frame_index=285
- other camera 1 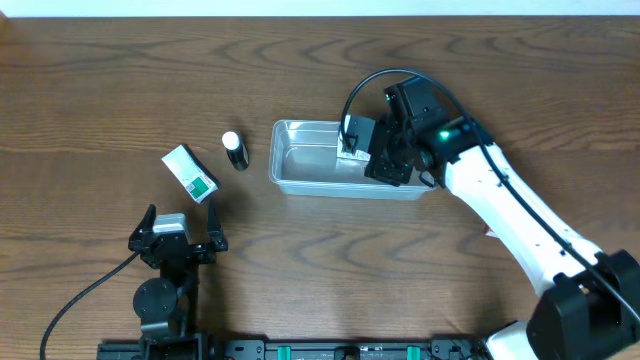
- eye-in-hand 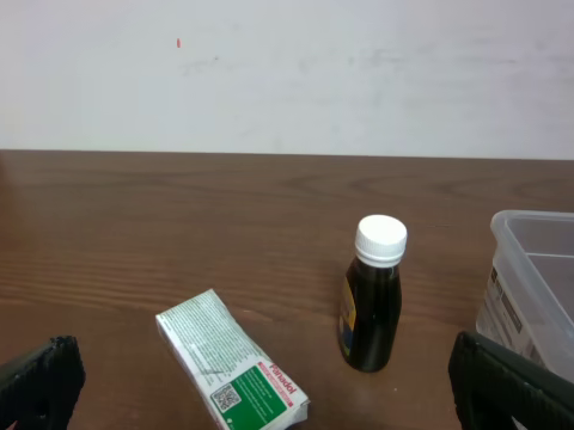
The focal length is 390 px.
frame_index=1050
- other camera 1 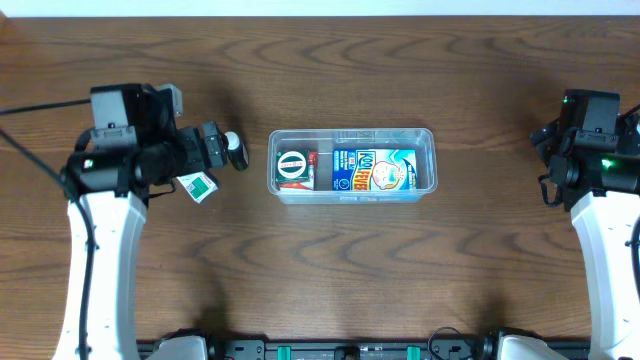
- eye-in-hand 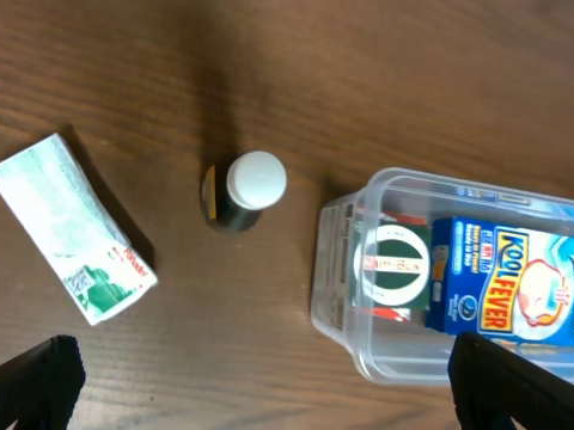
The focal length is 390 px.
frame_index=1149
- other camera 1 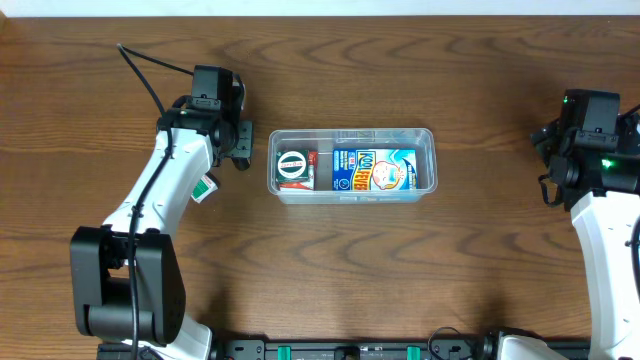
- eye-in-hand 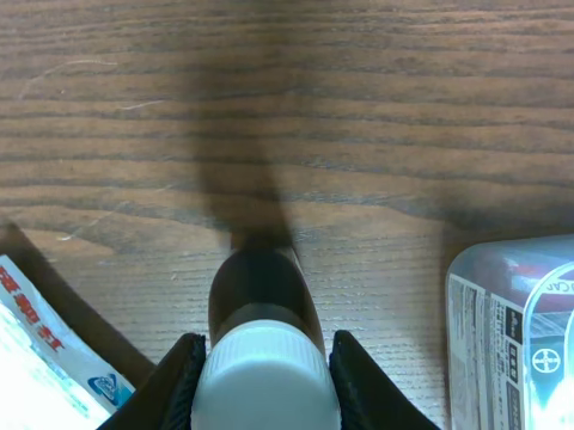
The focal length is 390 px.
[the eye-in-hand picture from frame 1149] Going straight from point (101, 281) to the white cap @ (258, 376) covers 13.8cm.
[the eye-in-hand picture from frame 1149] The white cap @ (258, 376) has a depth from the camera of 7.1cm.
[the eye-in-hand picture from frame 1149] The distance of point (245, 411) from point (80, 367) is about 12.4cm.
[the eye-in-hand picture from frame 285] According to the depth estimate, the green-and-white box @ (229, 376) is 23.8cm from the camera.
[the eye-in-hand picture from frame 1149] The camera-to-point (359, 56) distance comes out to 17.8cm.
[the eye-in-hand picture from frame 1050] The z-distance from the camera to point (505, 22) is 42.5cm.
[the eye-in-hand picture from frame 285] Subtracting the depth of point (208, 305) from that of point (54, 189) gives 22.8cm.
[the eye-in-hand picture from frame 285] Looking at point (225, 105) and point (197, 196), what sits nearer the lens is point (197, 196).
